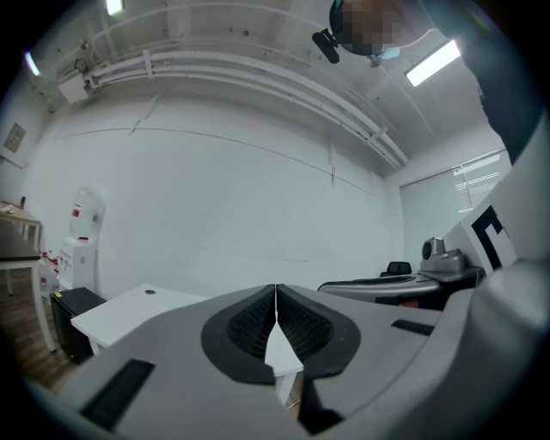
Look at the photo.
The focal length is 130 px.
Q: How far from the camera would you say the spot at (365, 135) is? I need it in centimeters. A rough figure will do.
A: 126 cm
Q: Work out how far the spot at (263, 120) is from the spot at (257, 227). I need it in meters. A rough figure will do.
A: 1.23 m
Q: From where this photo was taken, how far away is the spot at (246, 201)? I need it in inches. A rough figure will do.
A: 43 in
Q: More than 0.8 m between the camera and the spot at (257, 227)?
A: yes
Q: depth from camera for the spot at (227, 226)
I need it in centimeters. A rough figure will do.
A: 101 cm
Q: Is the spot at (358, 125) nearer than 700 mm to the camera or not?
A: no
